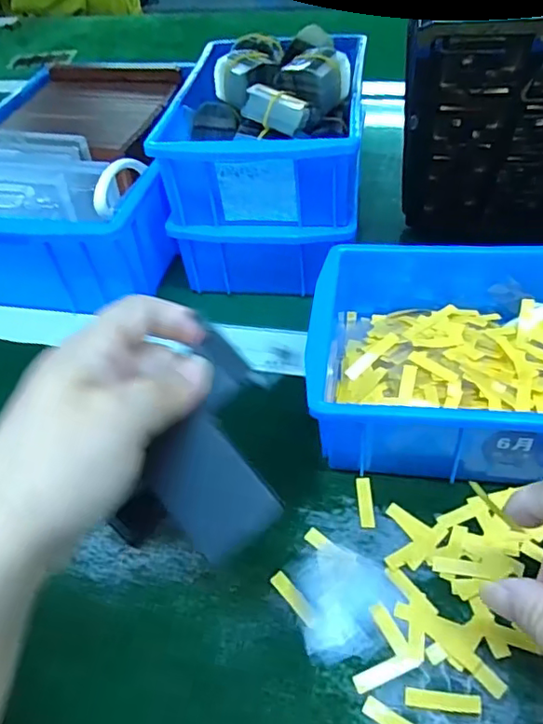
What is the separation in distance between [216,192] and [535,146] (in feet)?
0.656

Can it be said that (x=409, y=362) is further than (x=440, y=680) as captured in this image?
Yes

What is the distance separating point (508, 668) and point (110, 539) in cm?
19.8

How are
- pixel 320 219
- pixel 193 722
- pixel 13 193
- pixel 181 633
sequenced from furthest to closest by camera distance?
pixel 13 193 > pixel 320 219 > pixel 181 633 > pixel 193 722

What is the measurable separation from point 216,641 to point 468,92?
30.5 cm

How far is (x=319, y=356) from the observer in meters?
0.294

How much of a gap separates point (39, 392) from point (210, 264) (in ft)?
0.786

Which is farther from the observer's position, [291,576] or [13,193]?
[13,193]

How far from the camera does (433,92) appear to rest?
1.018 feet

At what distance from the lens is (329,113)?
1.323 ft

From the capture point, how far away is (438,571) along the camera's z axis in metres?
0.272

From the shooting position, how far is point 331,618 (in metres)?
0.261

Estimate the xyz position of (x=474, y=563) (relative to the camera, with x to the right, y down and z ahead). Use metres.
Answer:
(0.098, 0.097, 0.273)

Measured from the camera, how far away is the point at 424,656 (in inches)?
9.71

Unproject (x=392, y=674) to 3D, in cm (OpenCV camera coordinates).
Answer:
(5.2, 13.3, 24.3)

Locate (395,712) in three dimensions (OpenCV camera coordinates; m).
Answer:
(0.051, 0.144, 0.234)

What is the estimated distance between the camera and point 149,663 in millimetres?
255

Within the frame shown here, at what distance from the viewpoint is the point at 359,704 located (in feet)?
0.778

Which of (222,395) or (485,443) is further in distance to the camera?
(485,443)

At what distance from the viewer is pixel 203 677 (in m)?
0.251

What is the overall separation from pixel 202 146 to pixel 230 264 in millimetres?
90

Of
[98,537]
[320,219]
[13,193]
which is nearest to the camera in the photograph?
[98,537]
